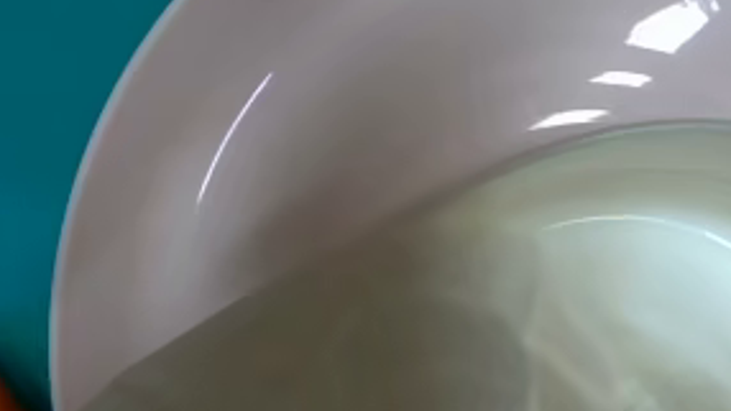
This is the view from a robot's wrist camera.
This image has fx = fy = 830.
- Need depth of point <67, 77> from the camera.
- ~16 cm
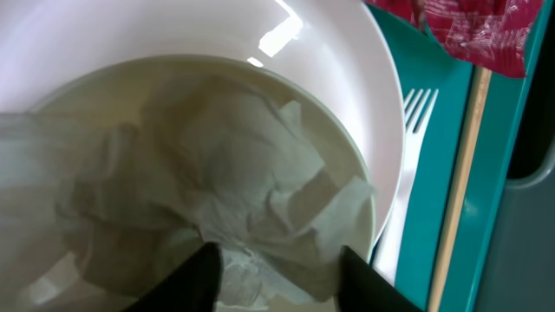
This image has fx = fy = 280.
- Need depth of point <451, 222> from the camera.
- ~17 cm
